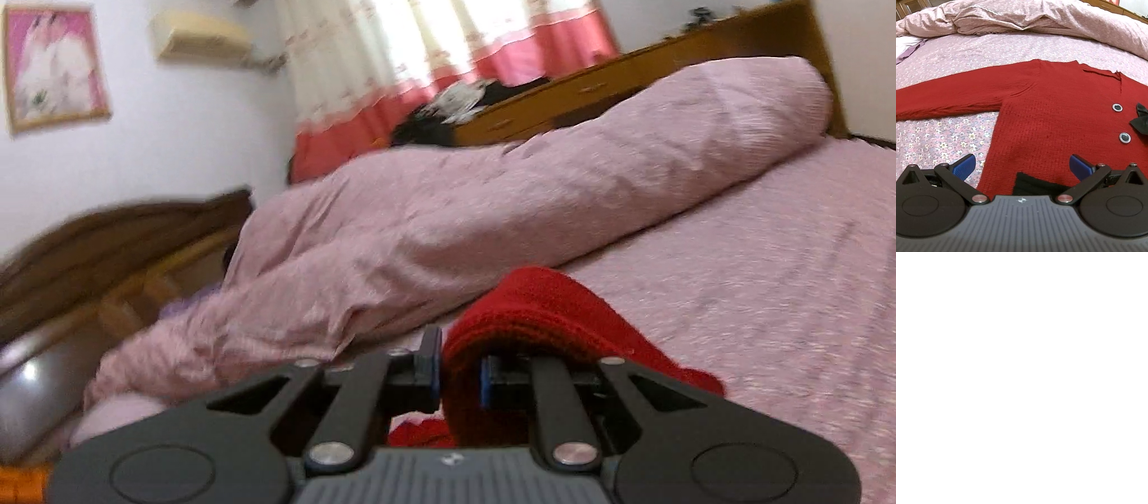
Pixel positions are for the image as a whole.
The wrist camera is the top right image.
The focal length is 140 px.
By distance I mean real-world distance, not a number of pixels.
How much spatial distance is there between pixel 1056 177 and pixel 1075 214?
0.121 metres

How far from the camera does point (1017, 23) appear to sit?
483 millimetres

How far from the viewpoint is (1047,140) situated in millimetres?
196

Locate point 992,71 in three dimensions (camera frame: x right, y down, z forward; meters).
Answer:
(-0.065, -0.120, 0.297)

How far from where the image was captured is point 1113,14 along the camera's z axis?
0.436 m

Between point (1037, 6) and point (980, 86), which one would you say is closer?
point (980, 86)

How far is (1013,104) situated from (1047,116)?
5.6 cm

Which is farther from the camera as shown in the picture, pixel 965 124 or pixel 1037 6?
pixel 1037 6

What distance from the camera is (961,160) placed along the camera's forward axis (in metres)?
0.114

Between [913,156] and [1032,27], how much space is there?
59.5 centimetres

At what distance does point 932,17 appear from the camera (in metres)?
0.450

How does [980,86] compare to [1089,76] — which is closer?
[980,86]

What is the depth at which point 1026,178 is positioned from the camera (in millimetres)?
164

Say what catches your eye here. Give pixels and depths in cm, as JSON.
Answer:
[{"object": "pink flowered bed", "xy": [926, 139], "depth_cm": 19.3}, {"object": "black hem", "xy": [1034, 184], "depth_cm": 16.0}, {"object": "red cardigan", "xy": [1052, 124], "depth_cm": 21.3}]

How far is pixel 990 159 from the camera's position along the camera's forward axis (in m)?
0.175

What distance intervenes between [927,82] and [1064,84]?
30.8cm

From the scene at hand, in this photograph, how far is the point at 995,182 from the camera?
0.160 metres

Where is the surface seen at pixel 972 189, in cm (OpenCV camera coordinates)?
(-2.5, 3.3, 6.7)
